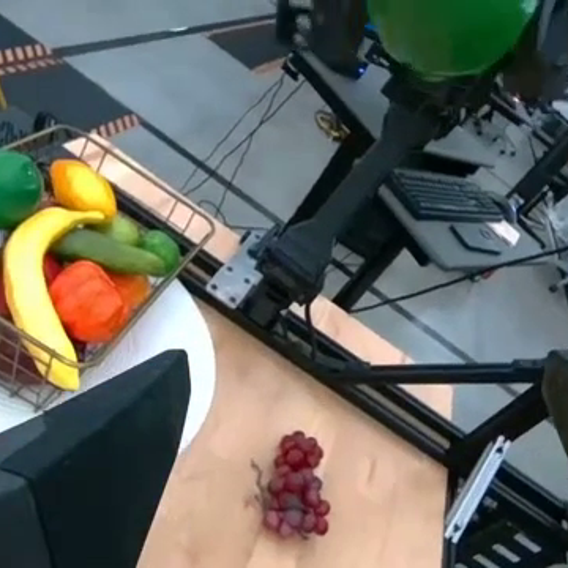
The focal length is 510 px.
**Would the horizontal pixel coordinate of the centre be smaller than that of the banana near 35,300?**
no

**Which direction in the picture, left or right, would the banana near 35,300 travel if it were pushed directly away from the gripper?**
left

